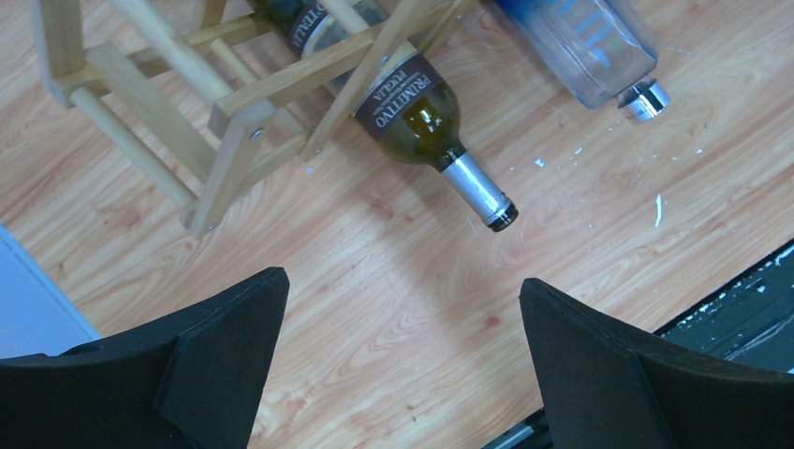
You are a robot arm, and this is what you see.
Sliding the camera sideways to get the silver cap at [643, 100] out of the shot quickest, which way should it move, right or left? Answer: Left
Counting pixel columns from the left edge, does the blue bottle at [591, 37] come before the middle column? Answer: No
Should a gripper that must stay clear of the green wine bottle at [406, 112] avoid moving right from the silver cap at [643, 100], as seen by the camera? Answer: No
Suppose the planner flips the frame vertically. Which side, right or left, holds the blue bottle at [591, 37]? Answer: Right
